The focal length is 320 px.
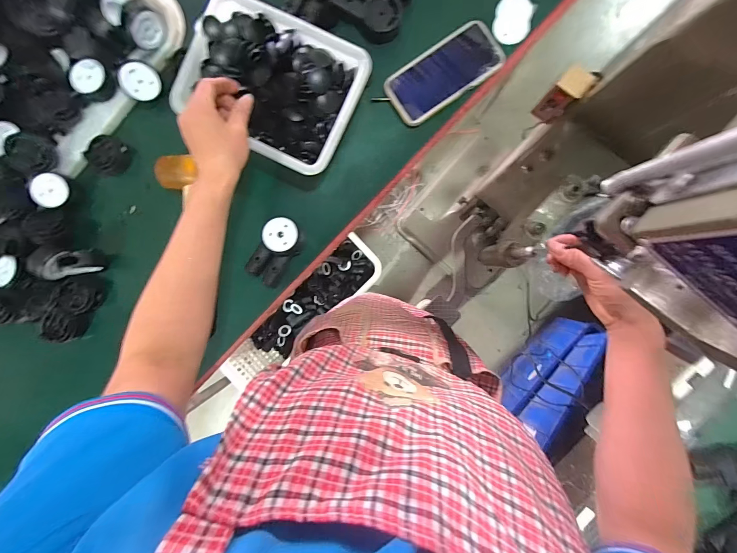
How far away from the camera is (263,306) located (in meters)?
0.51

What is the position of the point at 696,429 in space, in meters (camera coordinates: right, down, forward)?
(0.580, 0.270, 0.567)

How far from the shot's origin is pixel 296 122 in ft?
1.53

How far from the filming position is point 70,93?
49.0cm

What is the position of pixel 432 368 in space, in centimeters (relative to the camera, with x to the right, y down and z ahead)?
(7.0, 10.1, 35.1)

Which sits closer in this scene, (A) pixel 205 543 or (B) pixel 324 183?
(A) pixel 205 543

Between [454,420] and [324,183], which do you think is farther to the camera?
[324,183]

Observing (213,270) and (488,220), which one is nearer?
(213,270)

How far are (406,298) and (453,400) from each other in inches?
45.42

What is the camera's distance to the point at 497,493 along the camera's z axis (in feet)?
0.67

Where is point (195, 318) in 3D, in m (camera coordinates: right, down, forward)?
(-0.203, 0.050, 0.377)

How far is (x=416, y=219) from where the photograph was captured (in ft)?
4.24

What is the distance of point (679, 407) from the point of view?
562 mm

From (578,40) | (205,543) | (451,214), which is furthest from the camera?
(578,40)

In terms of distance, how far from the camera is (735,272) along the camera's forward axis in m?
0.15

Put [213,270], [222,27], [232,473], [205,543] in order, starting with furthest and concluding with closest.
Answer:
1. [222,27]
2. [213,270]
3. [232,473]
4. [205,543]

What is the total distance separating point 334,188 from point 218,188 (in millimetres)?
182

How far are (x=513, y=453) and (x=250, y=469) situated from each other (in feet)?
0.61

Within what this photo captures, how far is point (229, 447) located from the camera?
203mm

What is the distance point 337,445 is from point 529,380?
118.6 cm

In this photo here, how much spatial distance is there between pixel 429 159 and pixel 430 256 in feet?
1.39

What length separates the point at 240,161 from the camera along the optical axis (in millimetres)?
391

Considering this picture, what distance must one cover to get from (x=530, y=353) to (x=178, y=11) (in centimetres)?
139.8
